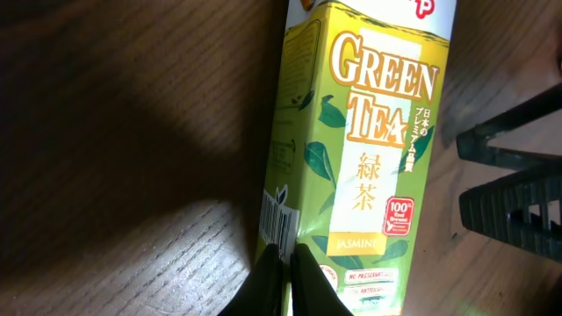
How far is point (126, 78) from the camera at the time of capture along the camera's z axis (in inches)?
4.12

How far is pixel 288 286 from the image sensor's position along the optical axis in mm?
92

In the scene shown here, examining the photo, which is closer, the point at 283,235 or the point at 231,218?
the point at 283,235

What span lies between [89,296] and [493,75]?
26.5 centimetres

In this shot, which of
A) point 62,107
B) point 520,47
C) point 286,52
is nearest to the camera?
point 62,107

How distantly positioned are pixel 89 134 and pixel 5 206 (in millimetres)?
34

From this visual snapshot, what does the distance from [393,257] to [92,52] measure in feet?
0.45

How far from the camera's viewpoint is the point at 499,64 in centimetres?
20.1

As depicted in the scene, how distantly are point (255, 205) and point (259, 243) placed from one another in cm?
1.7

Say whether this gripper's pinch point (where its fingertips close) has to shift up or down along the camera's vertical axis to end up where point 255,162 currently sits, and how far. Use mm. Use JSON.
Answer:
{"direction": "up", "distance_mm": 32}

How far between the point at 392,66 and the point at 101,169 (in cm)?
11.4

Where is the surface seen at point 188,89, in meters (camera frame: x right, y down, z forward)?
(-0.038, -0.028, 0.114)

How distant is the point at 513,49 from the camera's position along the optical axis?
0.678 ft

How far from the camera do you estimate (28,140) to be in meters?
0.09

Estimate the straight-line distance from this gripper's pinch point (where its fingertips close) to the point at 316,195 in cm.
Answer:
2.5

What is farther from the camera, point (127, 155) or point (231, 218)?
point (231, 218)

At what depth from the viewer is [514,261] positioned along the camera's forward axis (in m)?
0.24

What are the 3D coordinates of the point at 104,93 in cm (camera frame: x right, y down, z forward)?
(-6.4, -2.4, 10.2)

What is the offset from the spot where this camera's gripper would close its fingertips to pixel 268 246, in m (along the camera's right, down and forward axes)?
(-0.003, -0.006, -0.005)

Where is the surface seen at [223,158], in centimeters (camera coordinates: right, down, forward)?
(-2.5, 0.0, 12.3)

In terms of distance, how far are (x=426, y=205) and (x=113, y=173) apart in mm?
176

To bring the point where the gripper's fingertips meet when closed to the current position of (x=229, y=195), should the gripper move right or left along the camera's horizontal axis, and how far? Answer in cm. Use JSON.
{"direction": "left", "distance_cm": 2.2}

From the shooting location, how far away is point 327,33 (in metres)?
0.10

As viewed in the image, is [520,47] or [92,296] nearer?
[92,296]

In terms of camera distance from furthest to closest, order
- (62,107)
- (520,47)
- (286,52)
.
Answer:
(520,47) → (286,52) → (62,107)

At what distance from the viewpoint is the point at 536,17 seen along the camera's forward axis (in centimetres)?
21.6

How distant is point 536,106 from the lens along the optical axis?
0.474 ft
